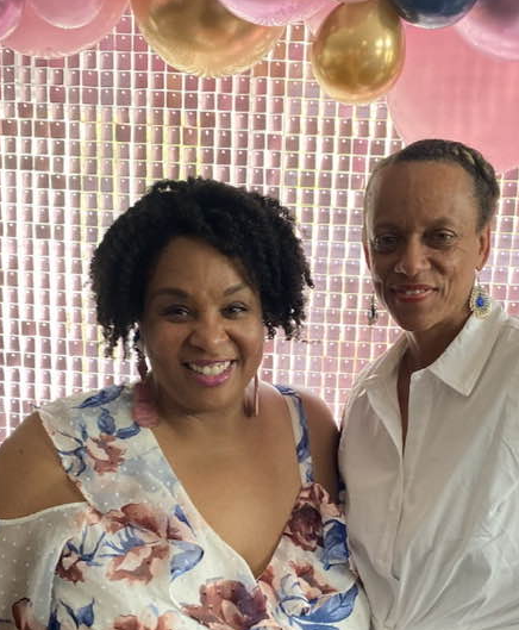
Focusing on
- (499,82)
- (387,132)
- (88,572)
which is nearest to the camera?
(88,572)

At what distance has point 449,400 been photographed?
1257mm

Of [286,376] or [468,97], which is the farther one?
[286,376]

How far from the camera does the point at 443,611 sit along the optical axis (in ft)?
3.97

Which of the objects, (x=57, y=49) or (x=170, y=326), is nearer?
(x=170, y=326)

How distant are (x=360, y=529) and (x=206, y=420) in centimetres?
25

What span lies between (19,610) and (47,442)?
0.21m

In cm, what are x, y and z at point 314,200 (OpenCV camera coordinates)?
(12, -23, 211)

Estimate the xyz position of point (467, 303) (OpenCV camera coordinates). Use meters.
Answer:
(0.26, -0.02, 1.27)

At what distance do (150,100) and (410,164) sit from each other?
1006 mm

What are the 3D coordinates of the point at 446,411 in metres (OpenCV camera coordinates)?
(0.24, 0.12, 1.25)

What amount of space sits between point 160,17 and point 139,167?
26.1 inches

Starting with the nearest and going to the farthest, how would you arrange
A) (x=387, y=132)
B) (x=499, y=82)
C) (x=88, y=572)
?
(x=88, y=572) → (x=499, y=82) → (x=387, y=132)

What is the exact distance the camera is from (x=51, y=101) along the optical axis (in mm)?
2123

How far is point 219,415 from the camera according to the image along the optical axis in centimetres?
133

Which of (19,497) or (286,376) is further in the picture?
(286,376)

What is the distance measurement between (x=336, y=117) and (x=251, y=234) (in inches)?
35.1

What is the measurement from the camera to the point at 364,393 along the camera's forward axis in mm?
1379

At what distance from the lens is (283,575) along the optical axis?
1.26 meters

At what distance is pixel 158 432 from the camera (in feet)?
4.28

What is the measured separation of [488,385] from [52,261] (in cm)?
121

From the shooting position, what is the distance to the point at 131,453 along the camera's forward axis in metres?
1.27

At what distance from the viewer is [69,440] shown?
4.14 feet
